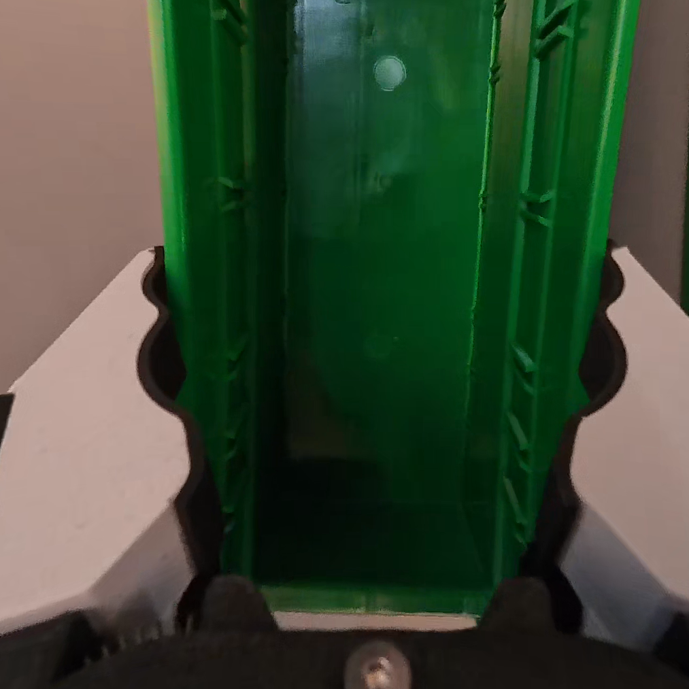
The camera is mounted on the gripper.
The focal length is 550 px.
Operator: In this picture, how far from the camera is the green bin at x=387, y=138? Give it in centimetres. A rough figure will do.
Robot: around 18cm
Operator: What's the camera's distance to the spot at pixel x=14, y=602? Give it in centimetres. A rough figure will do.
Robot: around 6cm
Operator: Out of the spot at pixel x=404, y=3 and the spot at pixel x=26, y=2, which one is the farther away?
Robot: the spot at pixel x=26, y=2
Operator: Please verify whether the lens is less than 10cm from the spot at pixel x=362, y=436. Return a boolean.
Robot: false
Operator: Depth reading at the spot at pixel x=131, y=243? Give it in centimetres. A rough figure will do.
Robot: around 26cm
